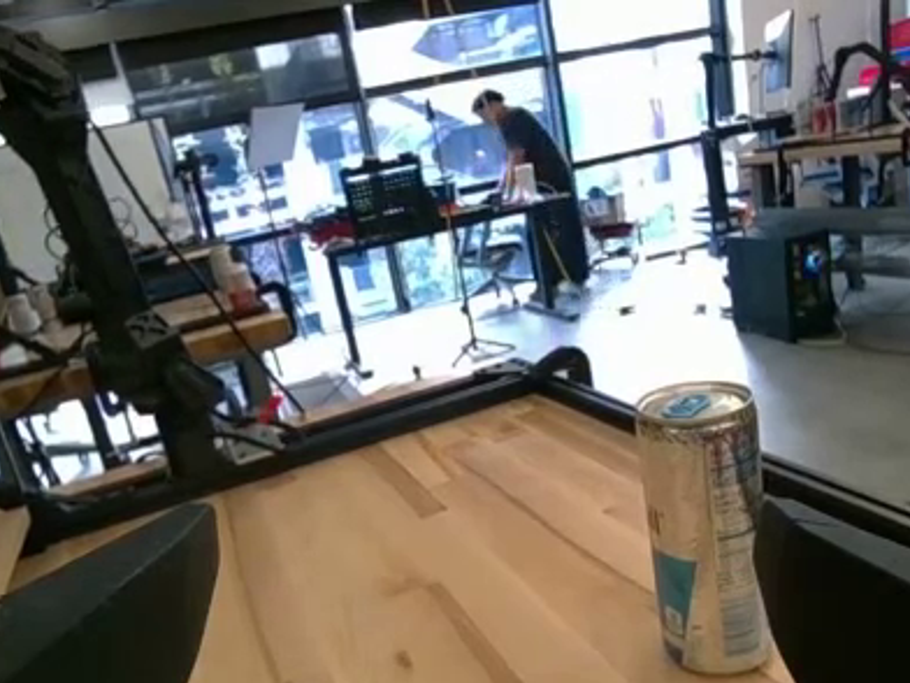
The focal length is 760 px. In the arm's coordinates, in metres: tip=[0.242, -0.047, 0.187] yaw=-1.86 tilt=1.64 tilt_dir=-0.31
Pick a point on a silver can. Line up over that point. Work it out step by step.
Silver can: at (697, 417)
Spot straight below the gripper: below the picture
Error right in the picture ≈ 0.095 m
Error up in the picture ≈ 0.213 m
Picture right, in the arm's axes = (cos(yaw), sin(yaw)) = (cos(-1.86), sin(-1.86)) = (-0.285, -0.958)
Picture up, in the arm's axes = (-sin(yaw), cos(yaw)) = (0.958, -0.285)
Move = error right * picture right + error up * picture up = 0.095 * (-0.285, -0.958) + 0.213 * (0.958, -0.285) = (0.177, -0.152) m
New position = tip + move = (0.242, -0.047) + (0.177, -0.152) = (0.419, -0.199) m
Distance to move = sqrt(0.177^2 + (-0.152)^2) = 0.233 m
Lined up before moving (within 0.02 m)? 0.233 >= 0.02, so no
